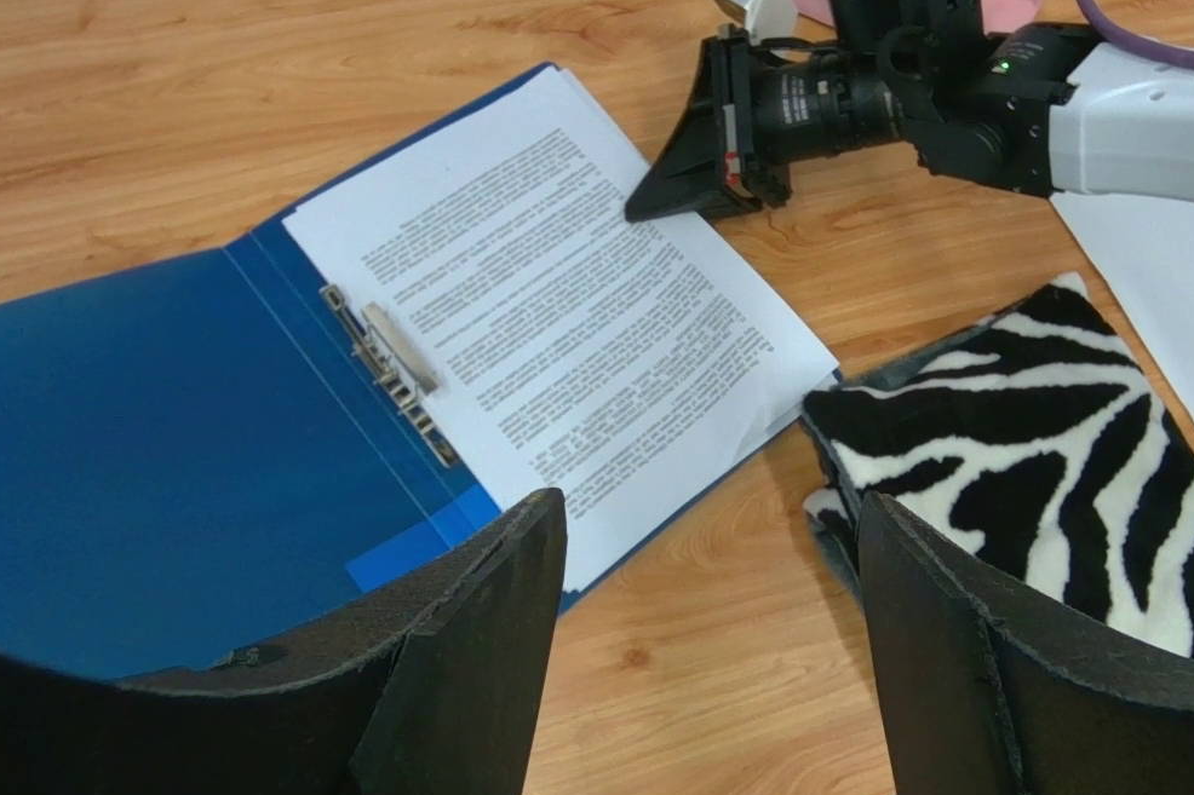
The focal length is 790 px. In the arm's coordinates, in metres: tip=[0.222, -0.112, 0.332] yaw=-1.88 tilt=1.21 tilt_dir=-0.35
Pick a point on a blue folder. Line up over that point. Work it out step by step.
Blue folder: pixel (190, 485)
Spot straight below the gripper: (647, 628)
Gap right in the picture ≈ -0.265 m
Gap up in the picture ≈ 0.074 m
Picture right, in the arm's axes = (cos(yaw), sin(yaw)) = (cos(-1.88), sin(-1.88)) = (-0.304, -0.953)
Picture up, in the arm's axes = (-sin(yaw), cos(yaw)) = (0.953, -0.304)
Move = gap right × picture right + gap up × picture up = -0.265 × (-0.304, -0.953) + 0.074 × (0.953, -0.304) = (0.151, 0.230) m
Goal = tip + move = (0.222, -0.112) + (0.151, 0.230) = (0.373, 0.118) m
Length of the move = √(0.151² + 0.230²) = 0.275 m
Lined up already (within 0.02 m)? 0.275 ≥ 0.02, so no
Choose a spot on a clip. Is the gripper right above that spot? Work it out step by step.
Clip: pixel (384, 330)
Spot straight below the gripper: (647, 628)
Gap right in the picture ≈ -0.170 m
Gap up in the picture ≈ 0.174 m
Picture right, in the arm's axes = (cos(yaw), sin(yaw)) = (cos(-1.88), sin(-1.88)) = (-0.304, -0.953)
Picture up, in the arm's axes = (-sin(yaw), cos(yaw)) = (0.953, -0.304)
Move = gap right × picture right + gap up × picture up = -0.170 × (-0.304, -0.953) + 0.174 × (0.953, -0.304) = (0.218, 0.109) m
Goal = tip + move = (0.222, -0.112) + (0.218, 0.109) = (0.440, -0.003) m
Length of the move = √(0.218² + 0.109²) = 0.244 m
Lined up (within 0.02 m)? 0.244 ≥ 0.02, so no
